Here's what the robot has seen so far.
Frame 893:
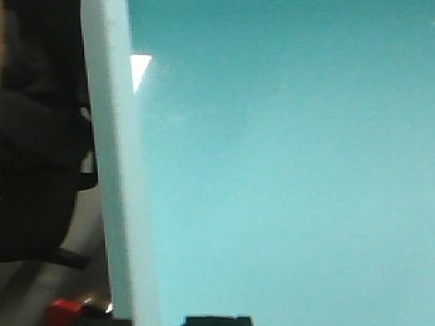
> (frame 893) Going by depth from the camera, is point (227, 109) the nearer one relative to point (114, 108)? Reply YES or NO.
NO.
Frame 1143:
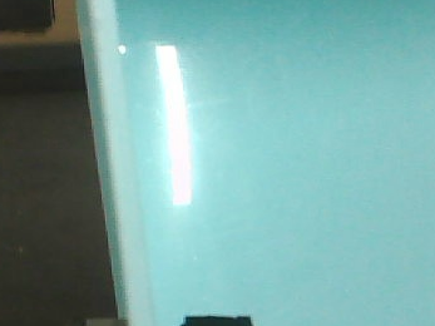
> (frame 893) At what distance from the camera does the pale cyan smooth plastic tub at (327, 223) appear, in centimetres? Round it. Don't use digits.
Twenty-two centimetres.
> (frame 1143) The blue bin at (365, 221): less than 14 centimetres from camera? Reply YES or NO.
NO.
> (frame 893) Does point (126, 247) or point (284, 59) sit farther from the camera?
Point (284, 59).
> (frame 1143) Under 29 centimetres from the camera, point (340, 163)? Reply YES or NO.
YES.
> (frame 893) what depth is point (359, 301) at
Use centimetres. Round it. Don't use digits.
Twenty-one centimetres.
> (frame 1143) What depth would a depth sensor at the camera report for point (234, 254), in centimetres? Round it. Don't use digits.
Twenty centimetres.
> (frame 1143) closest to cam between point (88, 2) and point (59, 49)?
Point (88, 2).
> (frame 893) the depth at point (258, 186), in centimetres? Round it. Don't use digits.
Twenty-two centimetres.
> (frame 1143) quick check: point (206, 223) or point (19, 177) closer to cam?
Point (206, 223).
